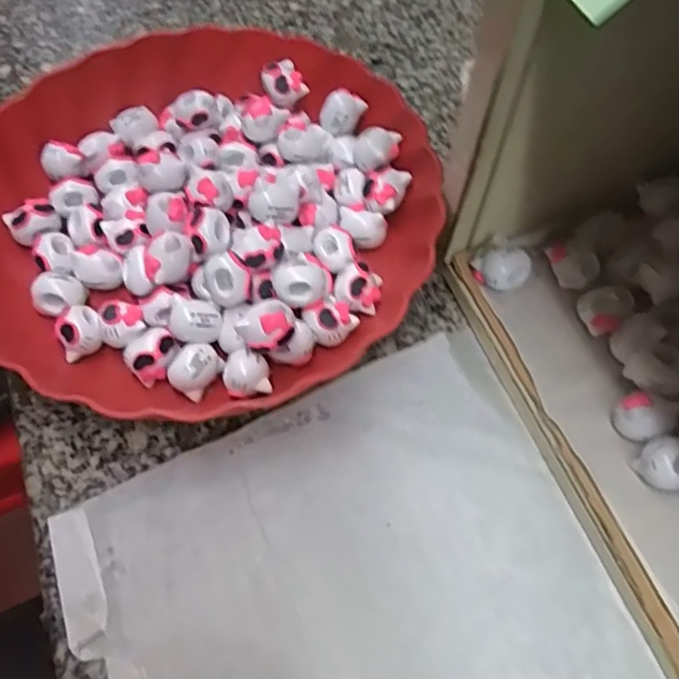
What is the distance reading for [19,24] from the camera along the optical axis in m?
0.474

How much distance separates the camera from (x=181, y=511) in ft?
0.956

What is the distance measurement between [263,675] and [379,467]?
0.097 metres

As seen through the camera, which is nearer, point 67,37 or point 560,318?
point 560,318

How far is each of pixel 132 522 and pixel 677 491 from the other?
0.236m

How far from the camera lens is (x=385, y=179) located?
0.354m

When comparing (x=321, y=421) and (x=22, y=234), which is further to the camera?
(x=22, y=234)

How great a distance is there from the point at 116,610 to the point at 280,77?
0.983ft

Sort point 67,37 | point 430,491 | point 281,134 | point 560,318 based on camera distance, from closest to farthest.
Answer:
point 430,491, point 560,318, point 281,134, point 67,37

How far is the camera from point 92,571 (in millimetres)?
283

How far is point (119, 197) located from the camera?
361mm

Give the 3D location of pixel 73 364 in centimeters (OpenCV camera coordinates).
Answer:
(-13.2, 1.2, 32.2)

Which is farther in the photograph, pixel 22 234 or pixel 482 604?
pixel 22 234

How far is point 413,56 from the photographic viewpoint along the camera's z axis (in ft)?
1.533

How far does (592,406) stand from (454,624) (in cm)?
11.7

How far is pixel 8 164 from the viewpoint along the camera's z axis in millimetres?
362

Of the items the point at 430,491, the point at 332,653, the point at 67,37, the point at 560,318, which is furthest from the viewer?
the point at 67,37

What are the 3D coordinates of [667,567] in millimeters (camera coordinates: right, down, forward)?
(133, 92, 272)

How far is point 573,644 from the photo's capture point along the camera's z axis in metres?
0.271

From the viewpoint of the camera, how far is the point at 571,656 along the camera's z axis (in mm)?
269

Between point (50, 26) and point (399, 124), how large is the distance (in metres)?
0.298

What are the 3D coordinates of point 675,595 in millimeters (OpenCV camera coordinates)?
(133, 101, 266)

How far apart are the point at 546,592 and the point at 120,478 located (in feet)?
0.637
